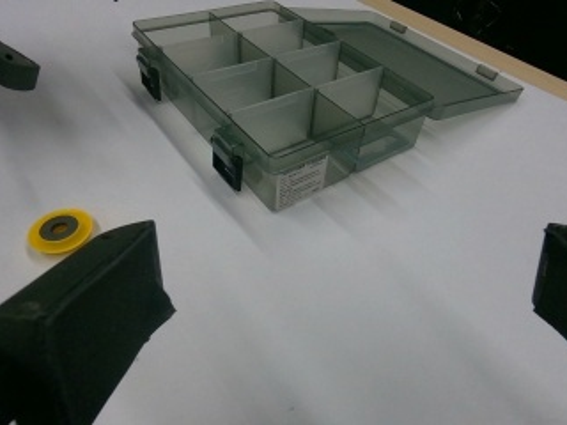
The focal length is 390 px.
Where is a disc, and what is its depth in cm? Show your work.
Location: (61, 231)
Opposite edges: (29, 231), (91, 231)
Size in pixels = 91 − 29 = 62 px
Actual size ≈ 2.9 cm
Distance from the camera = focal length × actual size / size in pixels = 390 × 2.9 / 62 = 18.2 cm
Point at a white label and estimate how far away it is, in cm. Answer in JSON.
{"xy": [300, 181], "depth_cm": 21.8}
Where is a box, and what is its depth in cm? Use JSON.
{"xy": [309, 87], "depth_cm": 25.1}
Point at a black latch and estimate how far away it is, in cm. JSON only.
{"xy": [227, 162], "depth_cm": 21.8}
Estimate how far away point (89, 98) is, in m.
0.288
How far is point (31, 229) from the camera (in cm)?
19.1
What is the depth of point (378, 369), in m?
0.168
